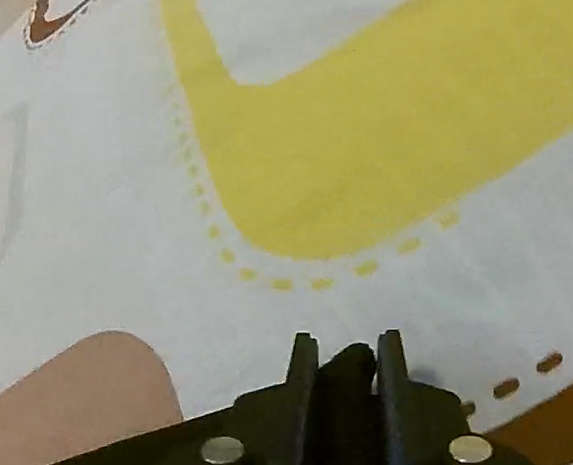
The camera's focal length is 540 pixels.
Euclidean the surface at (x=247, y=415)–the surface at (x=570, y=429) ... 0.071 meters
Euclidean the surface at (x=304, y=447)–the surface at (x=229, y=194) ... 0.111 meters
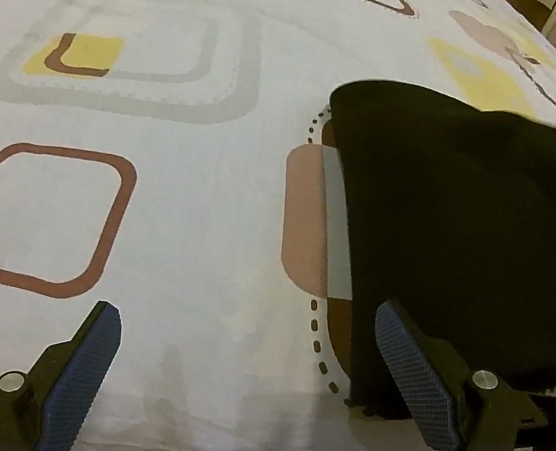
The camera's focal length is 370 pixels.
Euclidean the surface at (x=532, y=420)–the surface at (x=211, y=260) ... 0.163 meters
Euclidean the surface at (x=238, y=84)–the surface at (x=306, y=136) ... 0.074 meters
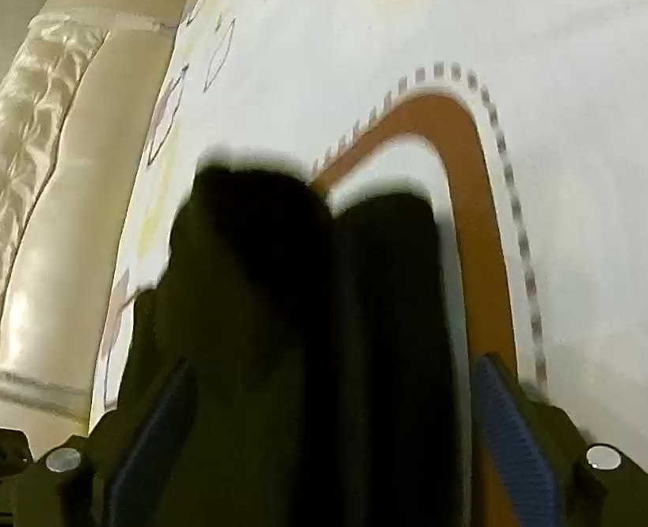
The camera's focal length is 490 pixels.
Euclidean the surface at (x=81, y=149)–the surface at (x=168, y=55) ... 0.475 meters
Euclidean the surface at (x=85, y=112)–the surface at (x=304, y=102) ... 1.257 meters
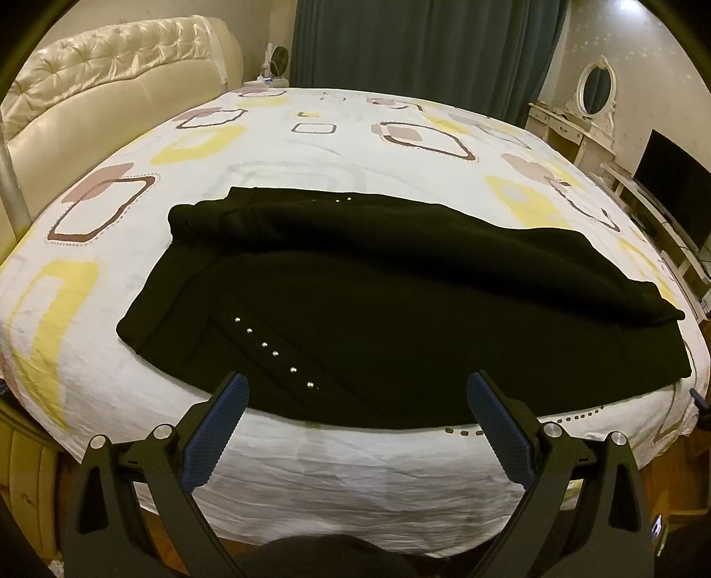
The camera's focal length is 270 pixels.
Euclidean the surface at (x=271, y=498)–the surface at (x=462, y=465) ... 0.129 meters
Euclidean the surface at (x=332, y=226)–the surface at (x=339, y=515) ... 0.232 meters
